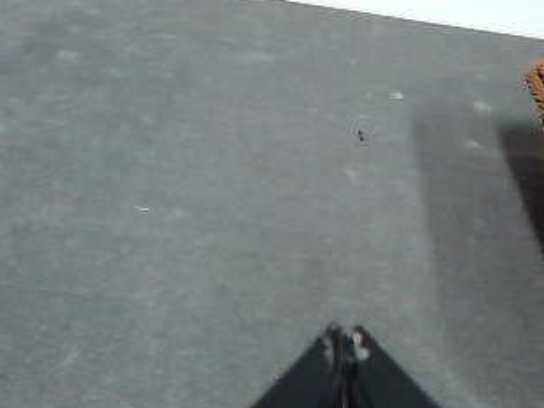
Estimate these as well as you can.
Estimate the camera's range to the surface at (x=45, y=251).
37.0cm
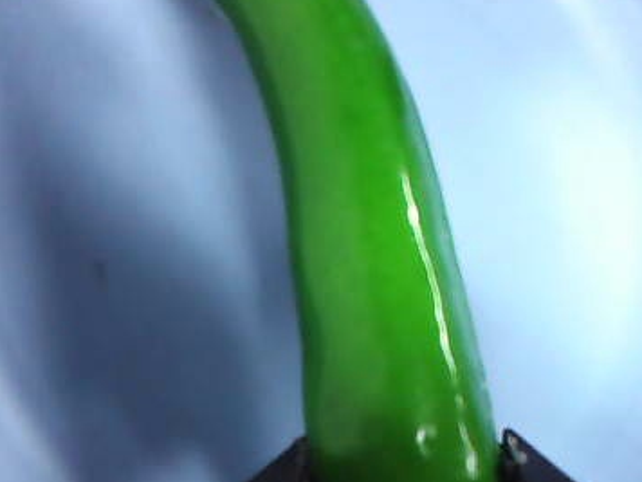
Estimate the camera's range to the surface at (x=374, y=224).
12.9cm
